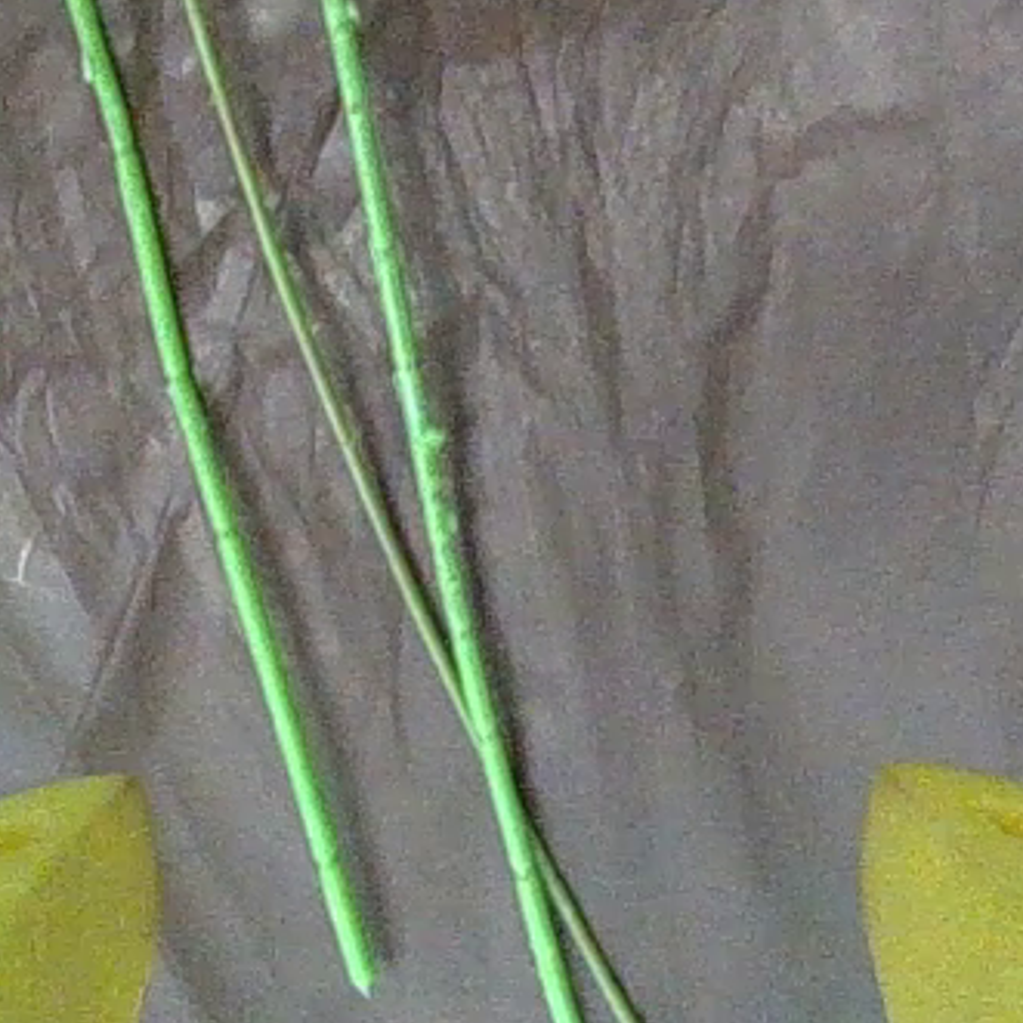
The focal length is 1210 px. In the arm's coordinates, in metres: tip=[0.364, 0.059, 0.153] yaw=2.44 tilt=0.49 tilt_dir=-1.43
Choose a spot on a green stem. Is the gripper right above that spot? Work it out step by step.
Green stem: at (97, 66)
Spot straight below the gripper: (780, 470)
Error right in the picture ≈ -0.143 m
Error up in the picture ≈ 0.081 m
Picture right, in the arm's axes = (cos(yaw), sin(yaw)) = (cos(2.44), sin(2.44)) = (-0.764, 0.645)
Picture up, in the arm's axes = (-sin(yaw), cos(yaw)) = (-0.645, -0.764)
Move = error right × picture right + error up × picture up = -0.143 × (-0.764, 0.645) + 0.081 × (-0.645, -0.764) = (0.057, -0.154) m
Goal = tip + move = (0.364, 0.059) + (0.057, -0.154) = (0.421, -0.095) m
Distance to move = √(0.057² + (-0.154)²) = 0.164 m
Lined up (within 0.02 m)? 0.164 ≥ 0.02, so no
